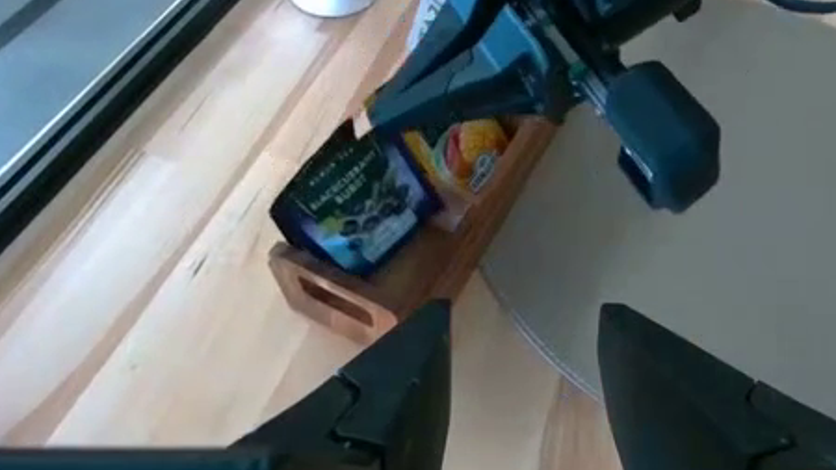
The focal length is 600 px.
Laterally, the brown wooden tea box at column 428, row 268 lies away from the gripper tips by 3.8 cm left.
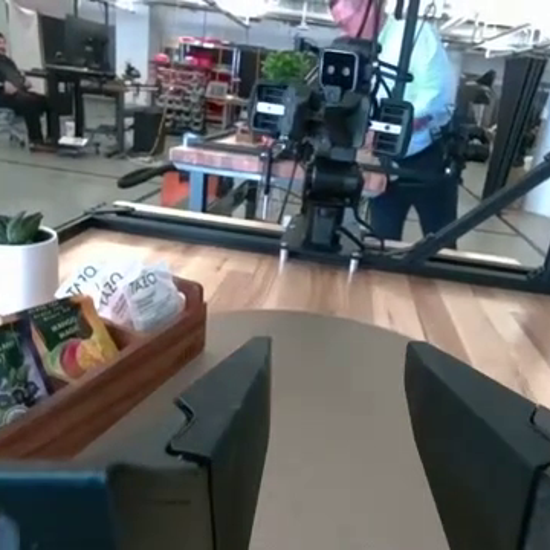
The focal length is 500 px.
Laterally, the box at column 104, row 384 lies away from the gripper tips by 14.8 cm left.
